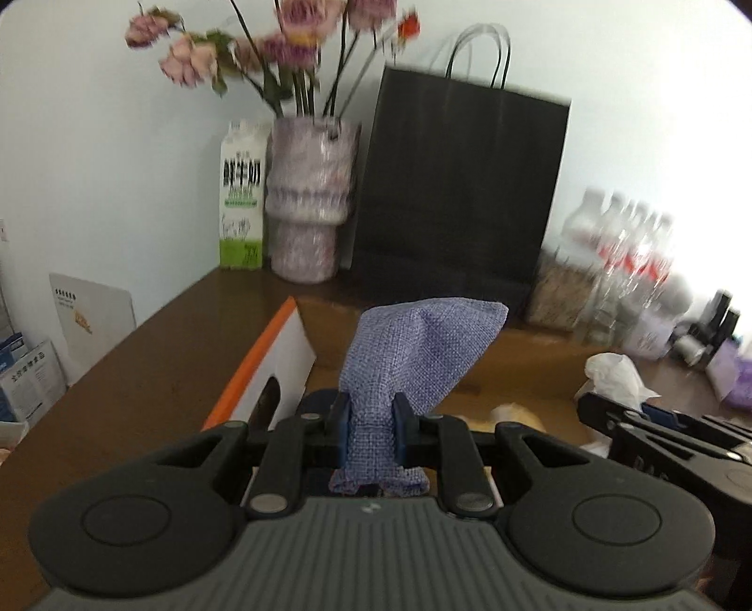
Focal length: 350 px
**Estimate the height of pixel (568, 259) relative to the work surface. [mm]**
113

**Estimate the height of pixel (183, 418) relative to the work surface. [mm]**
0

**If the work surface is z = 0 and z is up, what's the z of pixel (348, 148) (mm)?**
204

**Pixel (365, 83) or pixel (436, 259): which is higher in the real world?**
pixel (365, 83)

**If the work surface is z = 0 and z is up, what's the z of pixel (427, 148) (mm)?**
219

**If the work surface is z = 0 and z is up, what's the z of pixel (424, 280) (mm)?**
38

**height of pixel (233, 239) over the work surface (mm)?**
51

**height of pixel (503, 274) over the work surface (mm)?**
70

